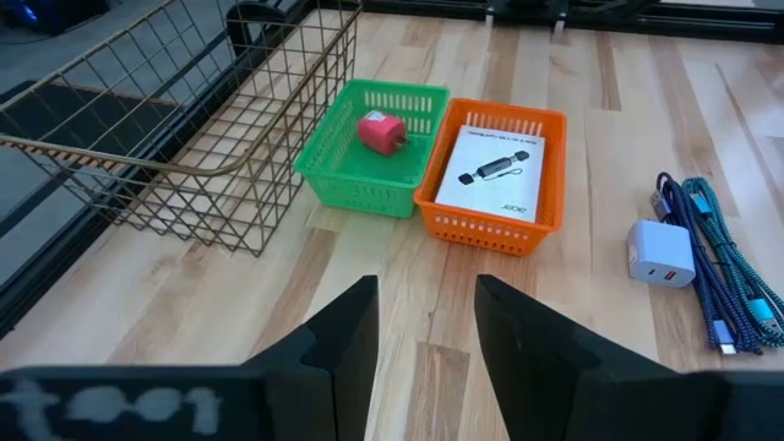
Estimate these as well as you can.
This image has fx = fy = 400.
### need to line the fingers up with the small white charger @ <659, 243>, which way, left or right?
right

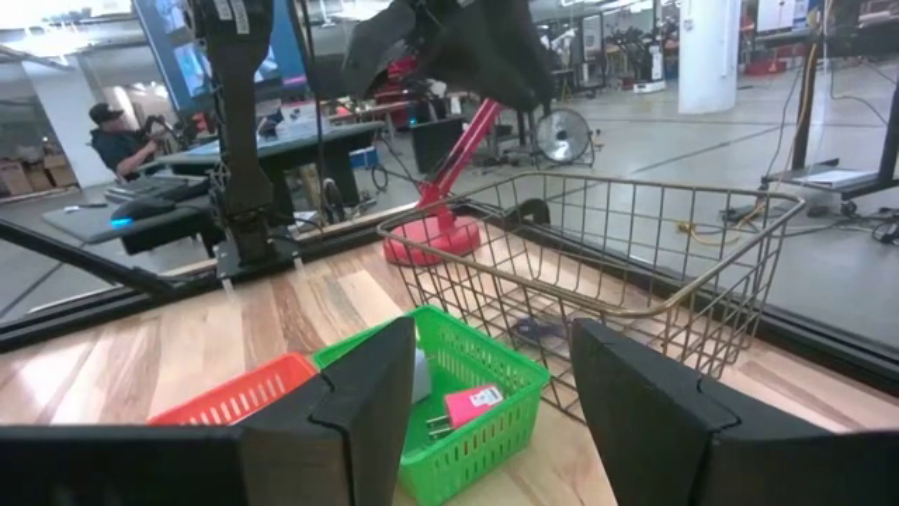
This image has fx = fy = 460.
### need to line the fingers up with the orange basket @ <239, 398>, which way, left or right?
left

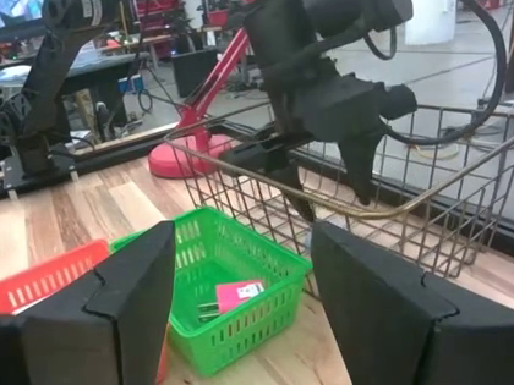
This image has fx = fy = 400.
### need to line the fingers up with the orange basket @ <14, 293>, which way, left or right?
left

